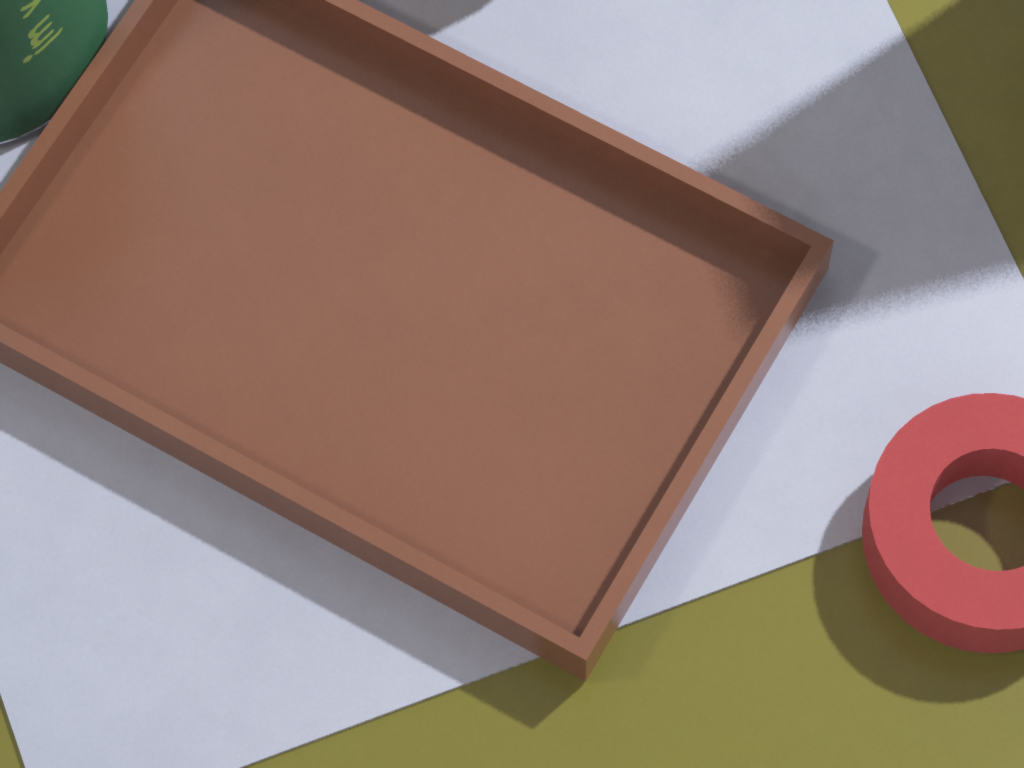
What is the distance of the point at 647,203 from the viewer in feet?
2.72

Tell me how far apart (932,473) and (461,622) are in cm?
12.2

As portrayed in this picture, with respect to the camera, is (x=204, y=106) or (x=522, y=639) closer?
(x=522, y=639)

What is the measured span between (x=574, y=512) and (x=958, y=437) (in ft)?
0.32

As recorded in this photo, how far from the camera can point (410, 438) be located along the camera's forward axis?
80.4 cm

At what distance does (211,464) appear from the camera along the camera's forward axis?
793 mm

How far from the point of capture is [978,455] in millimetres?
787

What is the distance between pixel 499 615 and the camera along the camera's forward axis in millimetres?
772

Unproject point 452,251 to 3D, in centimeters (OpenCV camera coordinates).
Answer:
(-1.5, -3.4, 82.3)

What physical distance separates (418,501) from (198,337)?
73 mm

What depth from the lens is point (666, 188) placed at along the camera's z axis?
82.3cm

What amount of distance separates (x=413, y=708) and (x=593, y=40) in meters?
0.19

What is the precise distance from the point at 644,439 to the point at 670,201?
6.7cm

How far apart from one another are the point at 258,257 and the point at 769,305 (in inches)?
5.23

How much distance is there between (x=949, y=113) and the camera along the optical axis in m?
0.84

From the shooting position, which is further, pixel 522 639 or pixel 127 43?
pixel 127 43

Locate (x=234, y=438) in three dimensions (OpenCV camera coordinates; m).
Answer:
(-0.070, 0.014, 0.804)

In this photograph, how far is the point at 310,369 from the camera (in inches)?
31.93

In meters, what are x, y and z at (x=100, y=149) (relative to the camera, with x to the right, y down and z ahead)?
(-0.108, -0.062, 0.836)

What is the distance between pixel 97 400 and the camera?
798 millimetres
